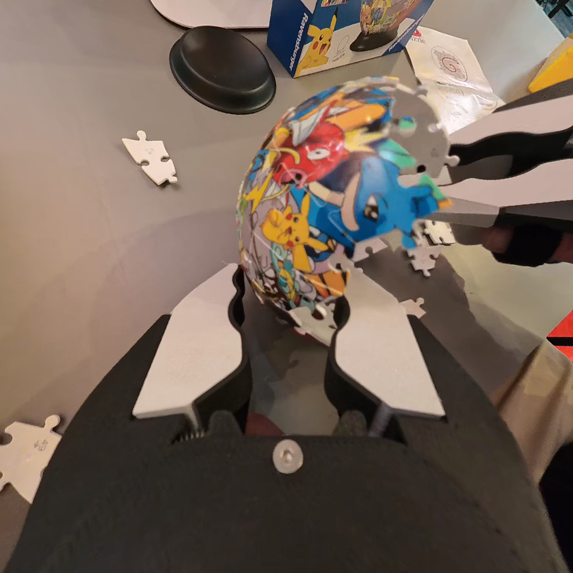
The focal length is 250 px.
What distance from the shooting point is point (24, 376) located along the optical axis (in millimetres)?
126

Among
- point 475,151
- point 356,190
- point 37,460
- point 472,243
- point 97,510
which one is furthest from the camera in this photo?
point 472,243

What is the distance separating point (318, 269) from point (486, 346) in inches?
8.94

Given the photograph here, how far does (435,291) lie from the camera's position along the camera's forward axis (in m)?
0.220

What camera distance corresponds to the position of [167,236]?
16.7 cm

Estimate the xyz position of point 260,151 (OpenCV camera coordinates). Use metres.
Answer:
(-0.011, -0.056, 0.102)

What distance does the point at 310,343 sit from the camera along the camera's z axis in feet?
0.571

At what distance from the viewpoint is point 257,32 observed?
24.8 cm

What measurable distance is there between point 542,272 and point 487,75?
1.057 feet

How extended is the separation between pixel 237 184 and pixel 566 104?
200 millimetres

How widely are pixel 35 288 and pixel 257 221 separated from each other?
140 mm

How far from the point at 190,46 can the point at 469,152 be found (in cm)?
22.8

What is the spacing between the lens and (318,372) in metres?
0.170

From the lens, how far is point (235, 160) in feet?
0.652

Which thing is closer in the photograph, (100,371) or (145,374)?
(145,374)

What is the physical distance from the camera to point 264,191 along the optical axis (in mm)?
82

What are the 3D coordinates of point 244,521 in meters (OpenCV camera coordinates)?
(-0.007, 0.039, 0.041)

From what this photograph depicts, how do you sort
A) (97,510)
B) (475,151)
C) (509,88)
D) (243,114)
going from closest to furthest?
1. (97,510)
2. (475,151)
3. (243,114)
4. (509,88)

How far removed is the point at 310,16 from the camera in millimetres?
200

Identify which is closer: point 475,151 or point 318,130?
point 318,130

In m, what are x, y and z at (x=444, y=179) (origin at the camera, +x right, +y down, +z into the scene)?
(0.158, -0.107, 0.243)

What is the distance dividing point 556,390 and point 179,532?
1.189ft

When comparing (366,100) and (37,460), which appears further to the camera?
(37,460)
